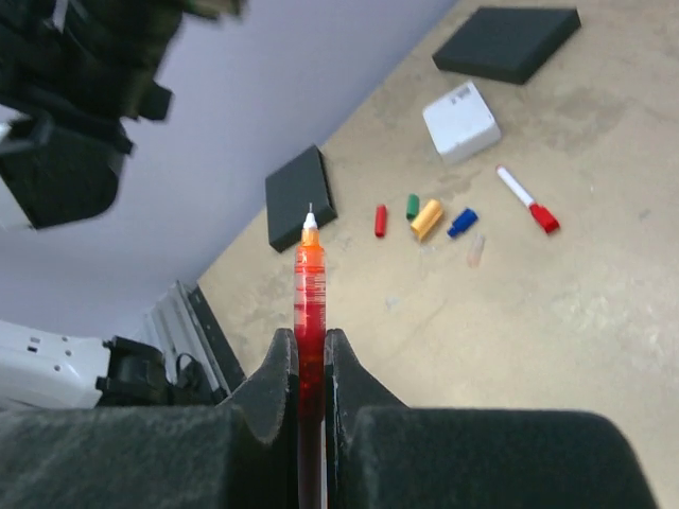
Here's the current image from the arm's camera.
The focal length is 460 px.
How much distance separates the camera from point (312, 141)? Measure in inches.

Roughly 29.8in.

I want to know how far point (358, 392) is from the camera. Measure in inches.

Roughly 3.5in.

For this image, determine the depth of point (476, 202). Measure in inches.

Roughly 19.3in.

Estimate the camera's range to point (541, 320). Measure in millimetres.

Roughly 380mm.

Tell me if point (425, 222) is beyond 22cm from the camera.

Yes.

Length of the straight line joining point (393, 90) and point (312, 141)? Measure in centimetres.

Roughly 14.9cm.

